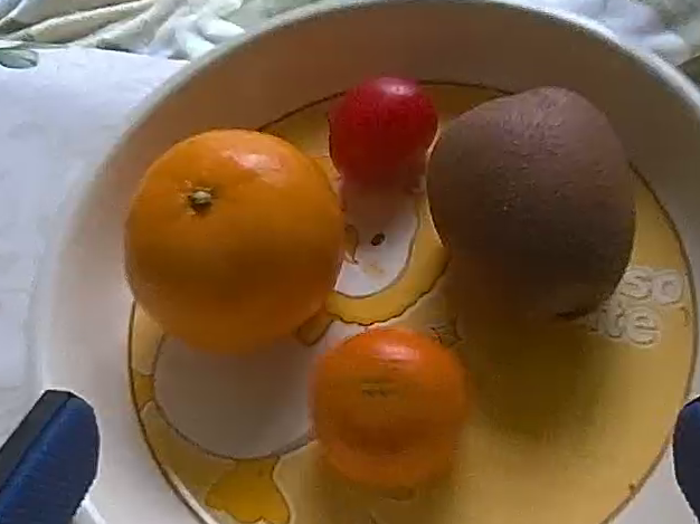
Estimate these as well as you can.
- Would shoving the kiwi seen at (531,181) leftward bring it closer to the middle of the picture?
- yes
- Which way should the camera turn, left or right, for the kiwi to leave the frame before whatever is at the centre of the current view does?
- left
